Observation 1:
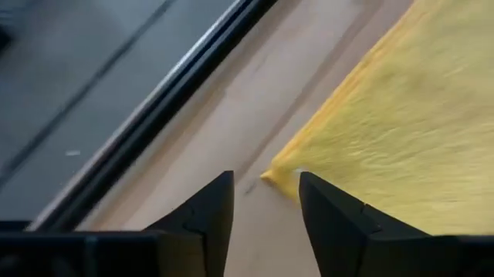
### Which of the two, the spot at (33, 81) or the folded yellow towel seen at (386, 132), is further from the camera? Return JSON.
{"estimate": "spot at (33, 81)"}

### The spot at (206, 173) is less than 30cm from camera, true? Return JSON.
{"estimate": true}

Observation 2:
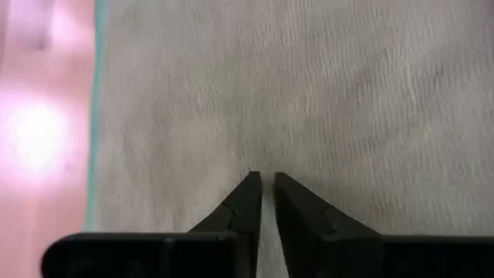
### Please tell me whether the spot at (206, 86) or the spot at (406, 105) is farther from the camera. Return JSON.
{"estimate": "spot at (206, 86)"}

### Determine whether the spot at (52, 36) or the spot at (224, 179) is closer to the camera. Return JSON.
{"estimate": "spot at (224, 179)"}

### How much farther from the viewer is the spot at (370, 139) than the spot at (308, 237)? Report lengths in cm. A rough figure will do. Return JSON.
{"estimate_cm": 4}

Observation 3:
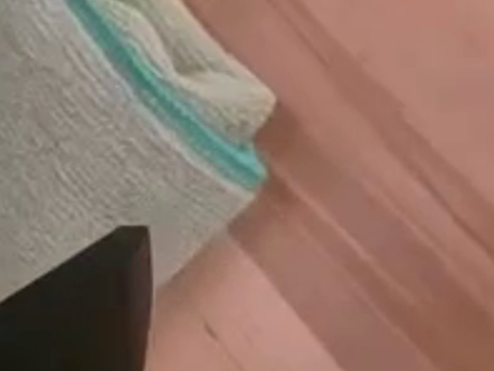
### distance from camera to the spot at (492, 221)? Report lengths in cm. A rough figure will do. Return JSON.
{"estimate_cm": 20}

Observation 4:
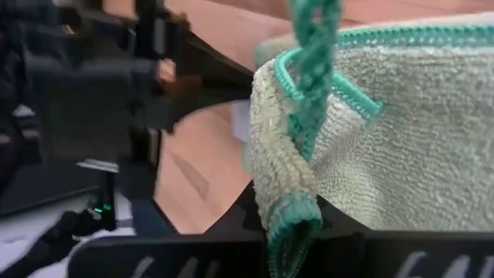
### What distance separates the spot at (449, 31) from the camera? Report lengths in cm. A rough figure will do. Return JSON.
{"estimate_cm": 10}

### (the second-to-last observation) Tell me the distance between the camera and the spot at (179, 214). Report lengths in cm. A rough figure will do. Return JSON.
{"estimate_cm": 21}

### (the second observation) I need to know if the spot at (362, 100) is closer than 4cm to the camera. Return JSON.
{"estimate": false}

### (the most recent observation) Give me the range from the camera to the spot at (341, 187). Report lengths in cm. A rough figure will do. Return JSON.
{"estimate_cm": 15}

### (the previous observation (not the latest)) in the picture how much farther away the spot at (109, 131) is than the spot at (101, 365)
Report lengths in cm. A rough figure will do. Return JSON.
{"estimate_cm": 12}

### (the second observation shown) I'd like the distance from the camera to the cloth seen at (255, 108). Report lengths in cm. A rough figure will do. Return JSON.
{"estimate_cm": 12}

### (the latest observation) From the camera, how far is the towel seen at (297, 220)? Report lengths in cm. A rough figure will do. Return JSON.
{"estimate_cm": 7}

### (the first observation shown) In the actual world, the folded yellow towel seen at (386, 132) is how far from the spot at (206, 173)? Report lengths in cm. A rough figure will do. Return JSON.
{"estimate_cm": 15}

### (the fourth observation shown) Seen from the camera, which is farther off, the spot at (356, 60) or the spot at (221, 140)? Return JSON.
{"estimate": "spot at (221, 140)"}

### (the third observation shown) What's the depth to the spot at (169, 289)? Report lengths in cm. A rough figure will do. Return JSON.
{"estimate_cm": 22}

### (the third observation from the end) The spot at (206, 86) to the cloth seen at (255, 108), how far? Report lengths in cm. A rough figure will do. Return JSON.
{"estimate_cm": 3}

